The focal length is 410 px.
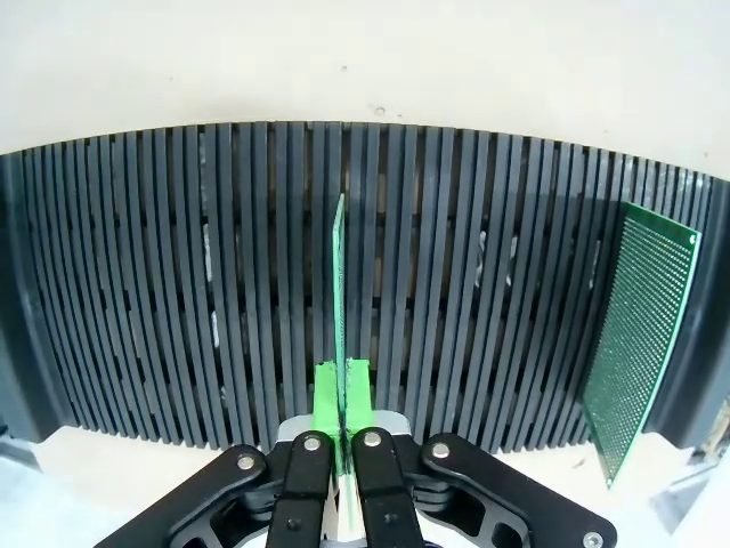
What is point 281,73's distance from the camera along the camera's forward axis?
0.572 feet

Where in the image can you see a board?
[339, 257]

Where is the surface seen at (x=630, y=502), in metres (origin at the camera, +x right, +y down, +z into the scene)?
(0.245, 0.203, 0.291)

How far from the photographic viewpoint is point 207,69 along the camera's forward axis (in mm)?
171

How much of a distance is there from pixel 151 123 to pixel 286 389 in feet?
0.499

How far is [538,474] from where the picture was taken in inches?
10.38

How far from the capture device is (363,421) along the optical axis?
4.63 inches

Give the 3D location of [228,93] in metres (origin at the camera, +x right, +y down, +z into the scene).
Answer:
(-0.065, -0.091, 0.176)

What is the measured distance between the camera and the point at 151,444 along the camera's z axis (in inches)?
9.57

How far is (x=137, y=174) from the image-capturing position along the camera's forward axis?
0.546 ft

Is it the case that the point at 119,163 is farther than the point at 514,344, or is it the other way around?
the point at 514,344

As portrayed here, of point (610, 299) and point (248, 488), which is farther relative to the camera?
point (610, 299)

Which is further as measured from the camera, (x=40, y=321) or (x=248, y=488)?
(x=40, y=321)

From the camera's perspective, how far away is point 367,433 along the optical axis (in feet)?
0.354

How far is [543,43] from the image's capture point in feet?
0.559

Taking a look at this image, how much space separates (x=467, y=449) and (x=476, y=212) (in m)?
0.110

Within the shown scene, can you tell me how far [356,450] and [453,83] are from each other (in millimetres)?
163

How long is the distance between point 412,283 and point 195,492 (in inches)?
5.26
